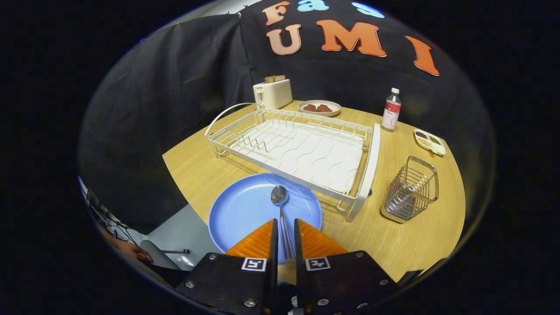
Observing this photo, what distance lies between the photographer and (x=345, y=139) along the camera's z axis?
378 mm

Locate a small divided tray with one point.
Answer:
(430, 142)

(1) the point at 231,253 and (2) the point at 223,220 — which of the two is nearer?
(1) the point at 231,253

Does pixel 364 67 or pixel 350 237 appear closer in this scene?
pixel 350 237

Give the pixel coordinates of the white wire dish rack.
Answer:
(302, 148)

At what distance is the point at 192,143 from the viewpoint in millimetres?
510

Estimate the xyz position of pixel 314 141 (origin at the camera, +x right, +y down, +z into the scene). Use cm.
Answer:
(8.4, -7.0, 38.8)

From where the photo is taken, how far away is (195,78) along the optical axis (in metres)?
0.651

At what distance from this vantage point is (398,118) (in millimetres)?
492

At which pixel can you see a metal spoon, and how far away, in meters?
(280, 197), 0.234 meters

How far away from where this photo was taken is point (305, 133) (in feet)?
1.385

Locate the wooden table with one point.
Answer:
[420,236]

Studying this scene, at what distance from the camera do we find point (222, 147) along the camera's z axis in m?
0.321

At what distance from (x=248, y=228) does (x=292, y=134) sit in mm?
324

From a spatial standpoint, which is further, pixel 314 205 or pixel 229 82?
pixel 229 82

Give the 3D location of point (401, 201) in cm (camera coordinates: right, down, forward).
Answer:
(17.9, 6.7, 15.6)

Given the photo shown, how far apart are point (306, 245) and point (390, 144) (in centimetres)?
43.4

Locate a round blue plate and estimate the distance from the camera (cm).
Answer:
(238,214), 23.2 cm

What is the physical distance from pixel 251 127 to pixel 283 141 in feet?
0.572

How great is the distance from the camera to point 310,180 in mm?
280

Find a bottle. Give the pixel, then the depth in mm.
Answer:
(391, 109), 356 mm

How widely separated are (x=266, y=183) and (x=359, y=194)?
0.175 meters

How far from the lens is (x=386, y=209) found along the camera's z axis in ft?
0.598
